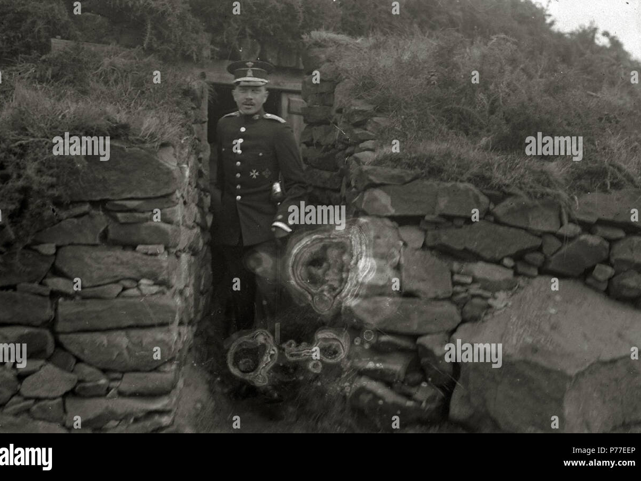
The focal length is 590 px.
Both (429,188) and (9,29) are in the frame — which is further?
(9,29)

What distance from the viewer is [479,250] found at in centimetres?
412

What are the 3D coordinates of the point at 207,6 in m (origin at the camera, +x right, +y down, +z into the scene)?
(-1.22, -2.53, 6.34)

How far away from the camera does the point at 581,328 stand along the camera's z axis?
3.88 metres

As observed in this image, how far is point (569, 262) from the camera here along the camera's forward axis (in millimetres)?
4140

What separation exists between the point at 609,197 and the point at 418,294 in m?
1.53

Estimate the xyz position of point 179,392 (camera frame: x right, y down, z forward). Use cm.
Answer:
(-98, 104, 403)

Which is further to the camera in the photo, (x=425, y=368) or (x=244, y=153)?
(x=244, y=153)

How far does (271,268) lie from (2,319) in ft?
6.67

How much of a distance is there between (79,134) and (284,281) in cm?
190

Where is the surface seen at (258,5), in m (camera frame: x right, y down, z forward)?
(-0.70, -2.63, 6.55)

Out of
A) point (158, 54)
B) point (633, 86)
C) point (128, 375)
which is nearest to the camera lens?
point (128, 375)

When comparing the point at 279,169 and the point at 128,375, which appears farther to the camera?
the point at 279,169

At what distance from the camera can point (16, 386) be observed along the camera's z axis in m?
3.47

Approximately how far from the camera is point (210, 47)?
6297 millimetres

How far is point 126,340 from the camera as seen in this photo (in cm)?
368

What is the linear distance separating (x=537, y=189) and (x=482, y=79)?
5.86 ft

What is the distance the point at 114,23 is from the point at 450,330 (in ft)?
14.7

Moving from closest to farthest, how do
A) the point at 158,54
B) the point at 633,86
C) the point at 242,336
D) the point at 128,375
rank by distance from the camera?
the point at 128,375 < the point at 242,336 < the point at 158,54 < the point at 633,86

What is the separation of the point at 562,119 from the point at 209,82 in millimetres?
3719

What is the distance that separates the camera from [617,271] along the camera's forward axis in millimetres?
4119

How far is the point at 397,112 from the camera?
5118mm

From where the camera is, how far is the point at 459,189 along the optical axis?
413 cm
